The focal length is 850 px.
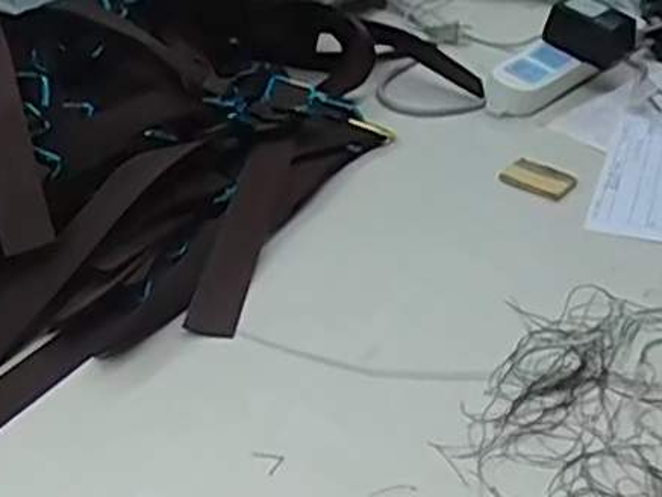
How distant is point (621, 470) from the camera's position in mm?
458

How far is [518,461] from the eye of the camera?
466 millimetres

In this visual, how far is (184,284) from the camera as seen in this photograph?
590 millimetres

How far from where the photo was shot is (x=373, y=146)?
76.1 cm

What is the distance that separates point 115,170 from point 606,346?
367 mm

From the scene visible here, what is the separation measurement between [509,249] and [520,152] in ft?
0.452

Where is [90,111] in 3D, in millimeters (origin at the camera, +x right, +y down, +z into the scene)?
(-187, -106, 656)

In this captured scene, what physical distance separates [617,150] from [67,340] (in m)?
0.491

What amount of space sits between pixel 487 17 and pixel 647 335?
0.531m

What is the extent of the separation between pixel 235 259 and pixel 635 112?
0.428 metres

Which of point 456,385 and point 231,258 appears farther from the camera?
point 231,258

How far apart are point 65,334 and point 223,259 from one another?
0.118 meters

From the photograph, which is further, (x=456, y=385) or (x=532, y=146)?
(x=532, y=146)

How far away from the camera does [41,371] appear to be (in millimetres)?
537

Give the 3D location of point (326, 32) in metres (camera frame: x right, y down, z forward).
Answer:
(-0.005, -0.225, 0.890)

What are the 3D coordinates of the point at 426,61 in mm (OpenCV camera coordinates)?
(96, -189, 868)

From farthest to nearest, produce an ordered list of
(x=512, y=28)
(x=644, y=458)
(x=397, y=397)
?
(x=512, y=28), (x=397, y=397), (x=644, y=458)

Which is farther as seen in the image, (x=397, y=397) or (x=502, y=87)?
(x=502, y=87)

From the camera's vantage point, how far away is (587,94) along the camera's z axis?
0.846 metres

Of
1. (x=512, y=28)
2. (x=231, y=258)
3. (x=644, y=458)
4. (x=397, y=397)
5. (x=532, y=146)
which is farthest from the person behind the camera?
(x=512, y=28)

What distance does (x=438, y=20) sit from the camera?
3.250 feet

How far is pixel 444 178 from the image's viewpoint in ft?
2.345

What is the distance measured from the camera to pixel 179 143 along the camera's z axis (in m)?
0.658
